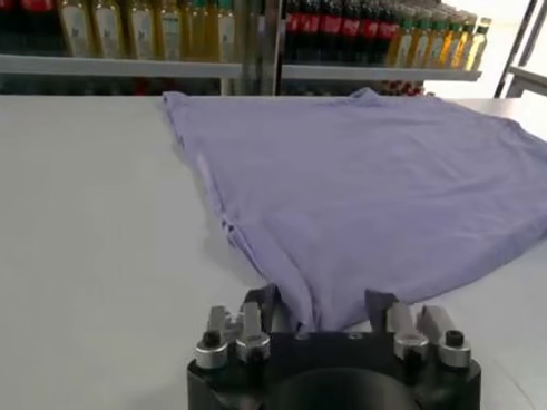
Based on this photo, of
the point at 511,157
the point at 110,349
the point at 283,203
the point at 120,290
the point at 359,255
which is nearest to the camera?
the point at 110,349

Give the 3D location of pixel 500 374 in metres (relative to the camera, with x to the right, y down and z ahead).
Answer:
(0.134, 0.100, 0.205)

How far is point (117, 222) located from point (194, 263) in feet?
0.254

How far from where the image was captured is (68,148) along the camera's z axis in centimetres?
38.4

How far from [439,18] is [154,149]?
4.100 feet

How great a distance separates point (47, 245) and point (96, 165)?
118 millimetres

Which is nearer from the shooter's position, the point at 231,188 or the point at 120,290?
the point at 120,290

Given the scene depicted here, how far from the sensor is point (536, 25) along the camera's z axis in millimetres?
2186

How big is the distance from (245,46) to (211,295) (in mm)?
951

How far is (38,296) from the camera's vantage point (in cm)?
22.8

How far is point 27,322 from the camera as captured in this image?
21.3 cm

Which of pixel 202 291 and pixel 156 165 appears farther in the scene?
pixel 156 165

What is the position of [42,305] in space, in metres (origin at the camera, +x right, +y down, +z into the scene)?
(-0.135, 0.059, 0.223)

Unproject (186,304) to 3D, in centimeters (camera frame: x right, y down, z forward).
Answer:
(-5.4, 6.2, 23.2)

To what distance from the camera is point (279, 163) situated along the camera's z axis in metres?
0.402

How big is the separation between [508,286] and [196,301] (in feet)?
0.768

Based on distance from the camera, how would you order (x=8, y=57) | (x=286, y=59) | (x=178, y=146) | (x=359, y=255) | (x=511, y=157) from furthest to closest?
1. (x=286, y=59)
2. (x=8, y=57)
3. (x=511, y=157)
4. (x=178, y=146)
5. (x=359, y=255)

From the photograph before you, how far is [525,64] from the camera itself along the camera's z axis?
2.325 m

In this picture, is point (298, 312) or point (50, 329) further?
point (298, 312)

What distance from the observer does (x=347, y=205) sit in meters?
0.339

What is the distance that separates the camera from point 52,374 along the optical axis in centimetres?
18.9

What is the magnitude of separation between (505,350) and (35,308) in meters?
0.287

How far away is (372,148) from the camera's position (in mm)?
460
